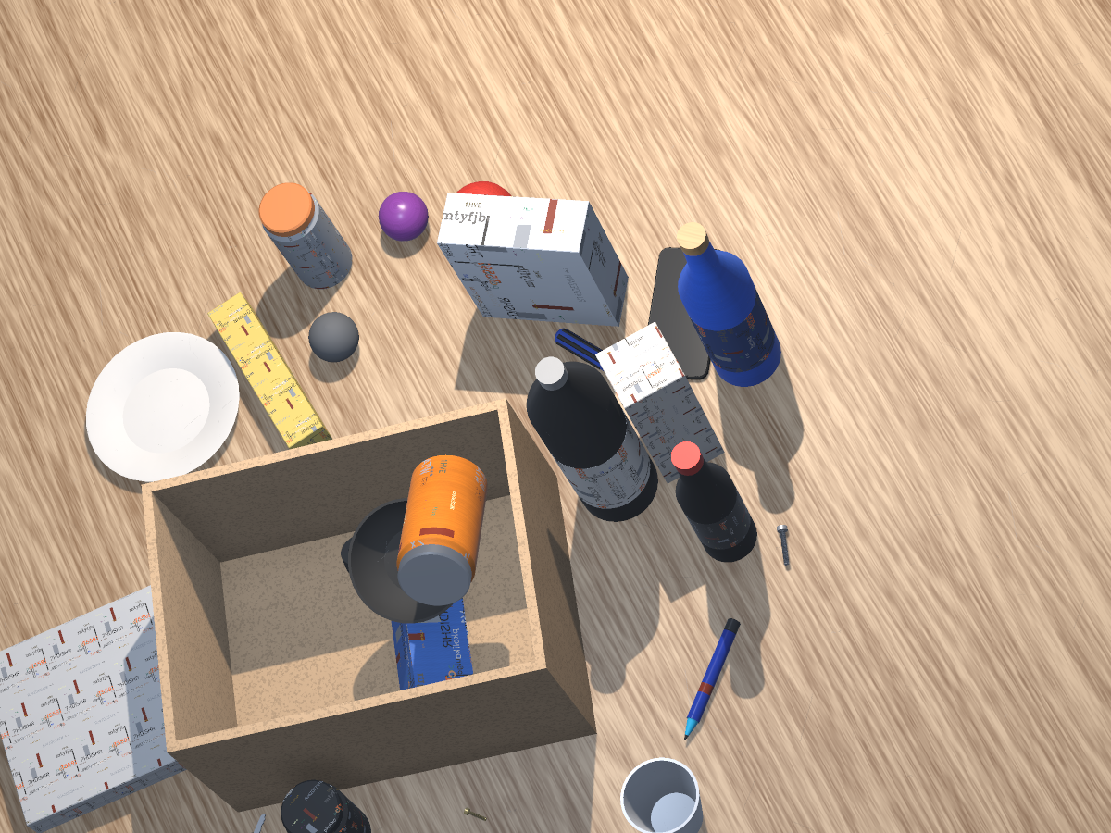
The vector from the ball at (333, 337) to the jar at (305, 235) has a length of 0.12 metres.
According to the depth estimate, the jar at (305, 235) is 3.58 metres from the camera.
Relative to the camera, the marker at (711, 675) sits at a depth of 3.39 metres.
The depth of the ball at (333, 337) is 3.61 metres.
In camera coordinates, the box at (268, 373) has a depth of 3.63 metres.
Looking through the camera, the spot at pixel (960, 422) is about 3.45 metres away.
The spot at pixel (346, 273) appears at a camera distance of 3.69 metres.
